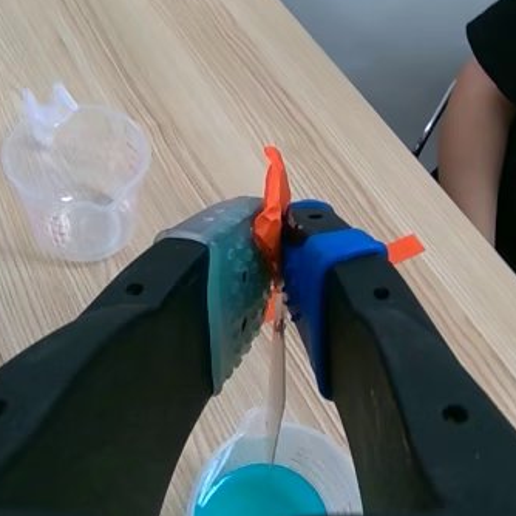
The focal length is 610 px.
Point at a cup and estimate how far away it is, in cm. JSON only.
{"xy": [74, 161], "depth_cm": 46.7}
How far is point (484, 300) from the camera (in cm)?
52.0
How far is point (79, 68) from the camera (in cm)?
57.4
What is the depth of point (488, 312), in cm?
51.2
